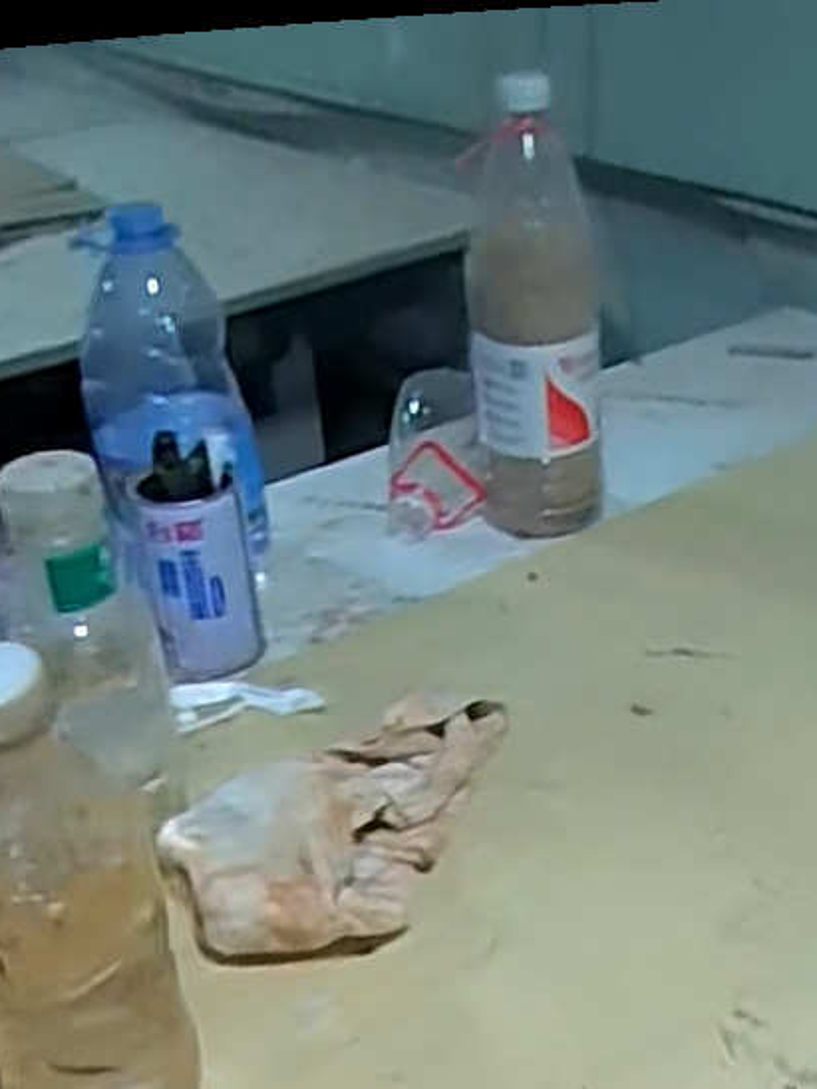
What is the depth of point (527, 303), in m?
0.82
